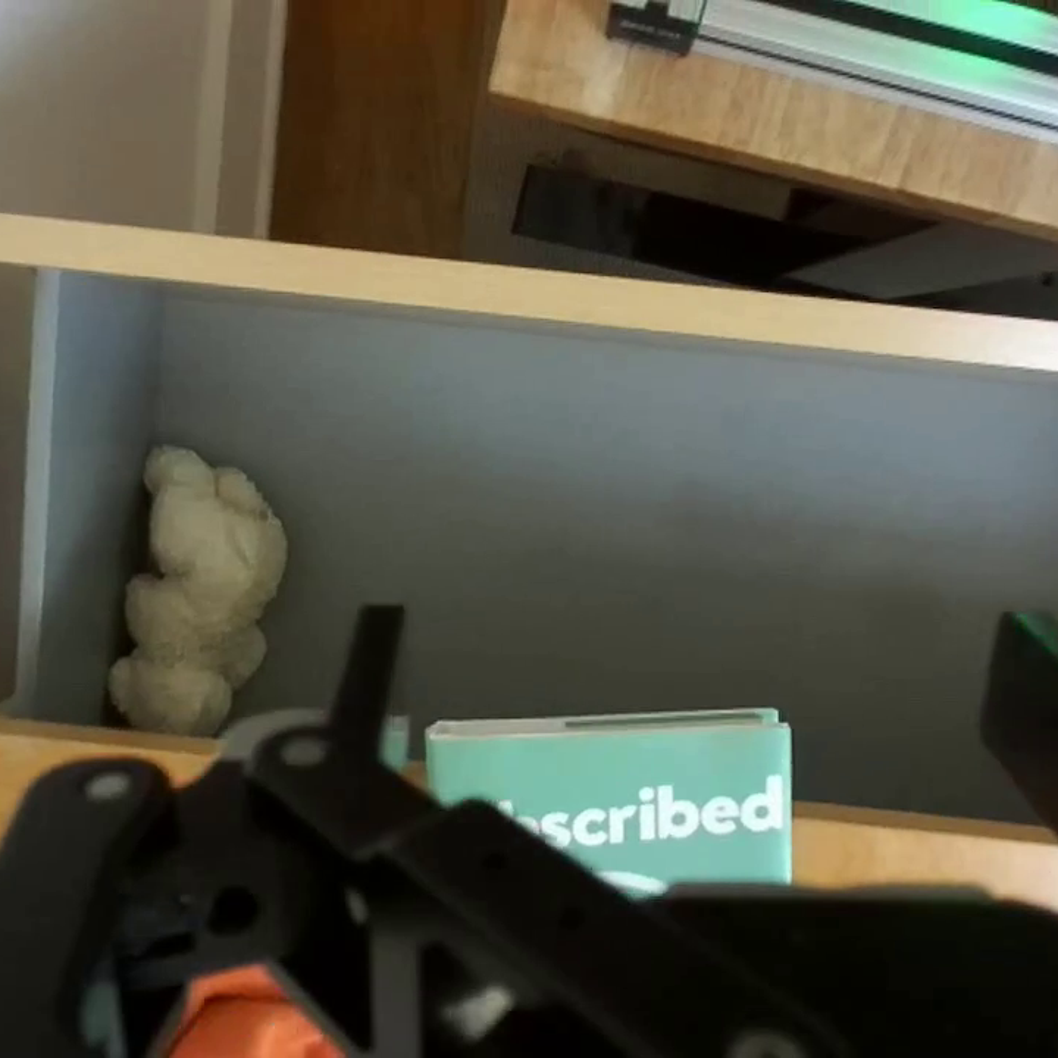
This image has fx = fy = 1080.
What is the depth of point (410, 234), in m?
1.248
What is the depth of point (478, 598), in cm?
73.6
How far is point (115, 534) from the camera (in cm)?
67.1
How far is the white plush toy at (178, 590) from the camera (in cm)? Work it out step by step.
Physical size ≈ 8.8 cm
Edges: (128, 582), (266, 606)
Size in the image = sqrt((266 - 128)^2 + (606 - 582)^2) = 140 px
Distance = focal length * physical size / size in the image = 1080 * 8.8 / 140 = 67.9 cm
